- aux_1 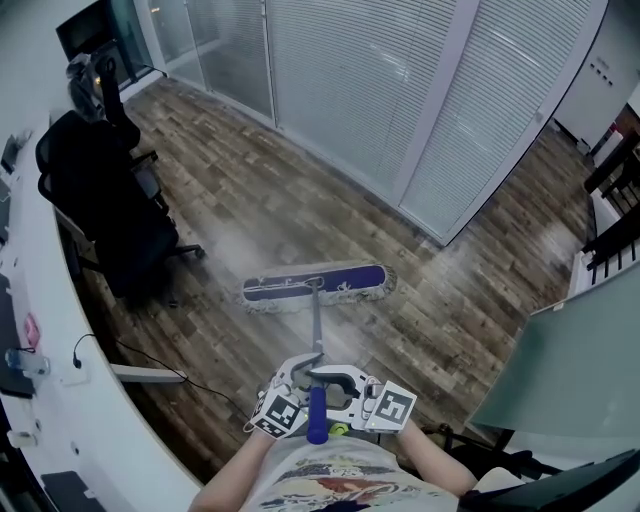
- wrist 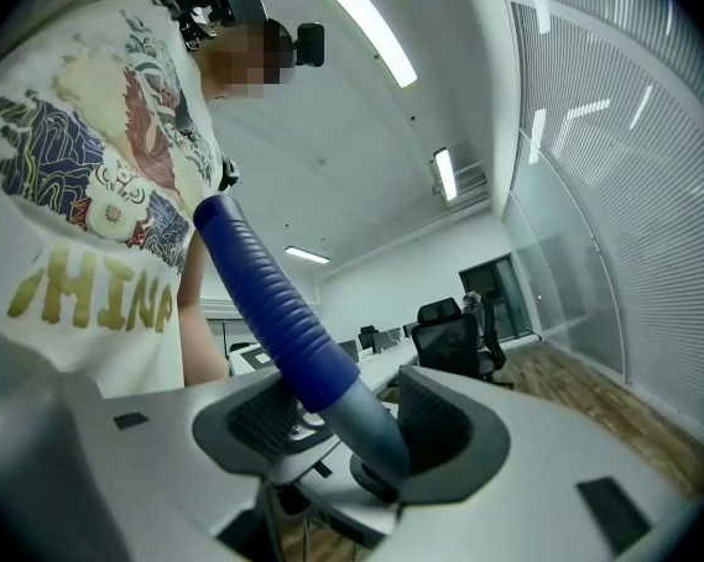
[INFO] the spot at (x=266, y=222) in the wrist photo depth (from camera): 3.46 m
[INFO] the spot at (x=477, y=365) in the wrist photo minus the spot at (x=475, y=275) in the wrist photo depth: -2.50 m
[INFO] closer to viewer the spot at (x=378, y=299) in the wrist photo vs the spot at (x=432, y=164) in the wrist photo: The spot at (x=432, y=164) in the wrist photo
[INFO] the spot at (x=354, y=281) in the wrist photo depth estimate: 5.08 m
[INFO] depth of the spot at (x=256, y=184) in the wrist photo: 2.62 m
